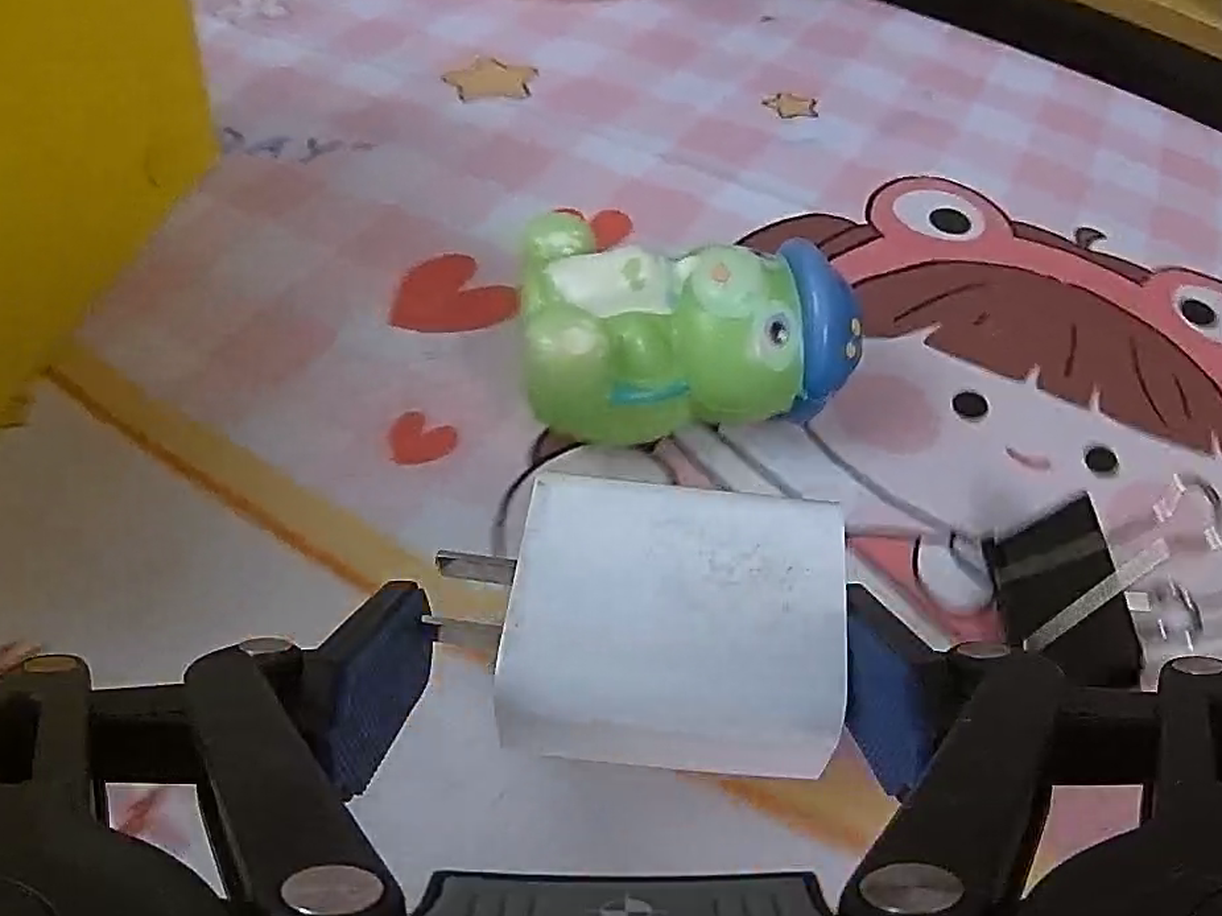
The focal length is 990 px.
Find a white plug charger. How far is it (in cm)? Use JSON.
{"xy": [676, 640], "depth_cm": 12.4}
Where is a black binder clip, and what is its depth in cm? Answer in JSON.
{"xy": [1065, 580], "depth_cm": 18.2}
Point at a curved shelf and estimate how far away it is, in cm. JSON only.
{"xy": [1198, 7], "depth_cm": 37.5}
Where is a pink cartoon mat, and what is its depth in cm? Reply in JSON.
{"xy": [919, 126], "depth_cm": 34.2}
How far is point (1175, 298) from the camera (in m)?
0.277
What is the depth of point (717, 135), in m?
0.327
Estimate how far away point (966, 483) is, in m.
0.219
